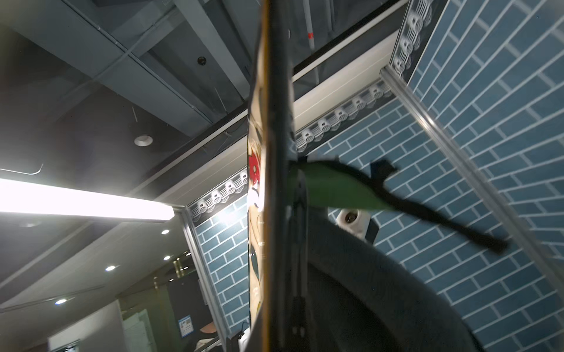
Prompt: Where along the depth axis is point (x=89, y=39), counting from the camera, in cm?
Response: 121.8 centimeters.

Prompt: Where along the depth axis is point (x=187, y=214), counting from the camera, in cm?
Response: 83.6 centimeters.

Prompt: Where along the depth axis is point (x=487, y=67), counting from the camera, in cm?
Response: 44.9 centimeters.

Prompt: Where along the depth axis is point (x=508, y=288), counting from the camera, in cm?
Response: 58.0 centimeters.

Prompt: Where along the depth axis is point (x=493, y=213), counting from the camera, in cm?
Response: 60.8 centimeters.

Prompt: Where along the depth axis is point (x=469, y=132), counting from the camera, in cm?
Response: 57.8 centimeters.

